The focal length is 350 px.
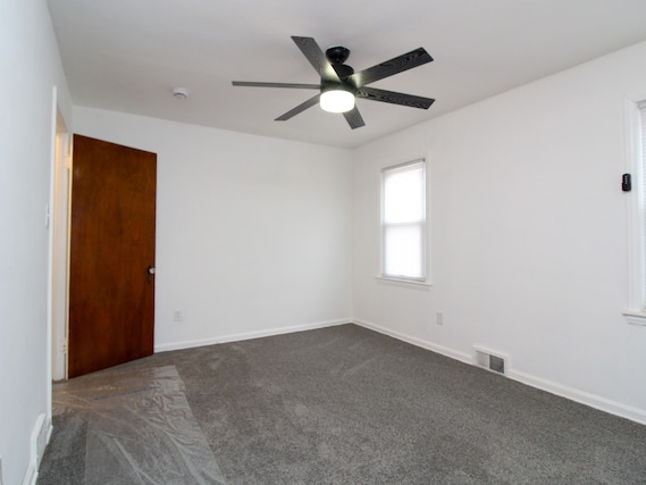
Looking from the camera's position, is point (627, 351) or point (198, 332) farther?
point (198, 332)

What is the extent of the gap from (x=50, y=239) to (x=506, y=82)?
145 inches

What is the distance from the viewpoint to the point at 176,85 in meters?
3.02

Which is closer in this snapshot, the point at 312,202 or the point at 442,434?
the point at 442,434

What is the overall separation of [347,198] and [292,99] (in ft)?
7.04

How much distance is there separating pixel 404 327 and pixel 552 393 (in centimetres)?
168

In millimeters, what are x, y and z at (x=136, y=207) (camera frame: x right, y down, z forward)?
(-1918, -362, 3547)

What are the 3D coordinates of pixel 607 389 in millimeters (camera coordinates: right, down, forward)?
(2072, 1066, 2564)

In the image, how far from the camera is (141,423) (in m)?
2.32

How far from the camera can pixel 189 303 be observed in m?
4.00

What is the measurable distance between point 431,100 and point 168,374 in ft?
10.4

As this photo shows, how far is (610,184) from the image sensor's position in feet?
8.42

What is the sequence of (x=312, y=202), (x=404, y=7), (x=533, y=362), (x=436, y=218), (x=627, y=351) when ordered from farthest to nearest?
(x=312, y=202)
(x=436, y=218)
(x=533, y=362)
(x=627, y=351)
(x=404, y=7)

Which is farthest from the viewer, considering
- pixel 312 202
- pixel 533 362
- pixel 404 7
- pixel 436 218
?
pixel 312 202

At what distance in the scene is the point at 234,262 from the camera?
4311 millimetres

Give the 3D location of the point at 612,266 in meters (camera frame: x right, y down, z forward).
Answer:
(2.10, 0.17, 2.56)

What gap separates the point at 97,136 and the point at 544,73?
13.8ft

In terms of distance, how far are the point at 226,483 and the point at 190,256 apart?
271 centimetres

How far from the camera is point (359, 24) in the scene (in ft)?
7.16

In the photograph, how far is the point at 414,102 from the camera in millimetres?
2475

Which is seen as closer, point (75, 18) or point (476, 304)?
point (75, 18)

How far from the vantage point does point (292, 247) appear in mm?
4740

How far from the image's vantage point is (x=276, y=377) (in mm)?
3113
